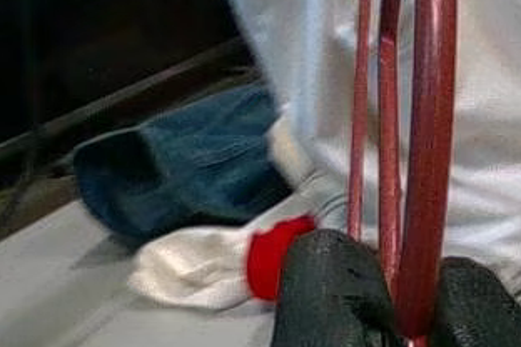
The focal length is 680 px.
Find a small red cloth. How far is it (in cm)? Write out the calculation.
Location: (268, 249)
Opposite edges: (252, 290), (290, 218)
Size in pixels = √((290 − 252)² + (290 − 218)²) = 81 px
Real size ≈ 5.1 cm
Depth = focal length × real size / size in pixels = 680 × 5.1 / 81 = 42.8 cm
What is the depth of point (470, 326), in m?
0.071
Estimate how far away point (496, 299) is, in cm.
7.6
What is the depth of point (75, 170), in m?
0.576
